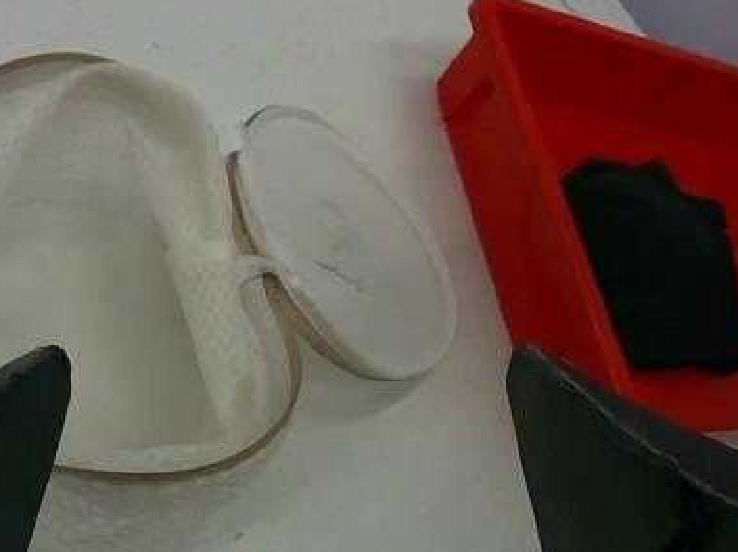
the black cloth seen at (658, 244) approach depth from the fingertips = 9.0 inches
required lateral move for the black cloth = Right
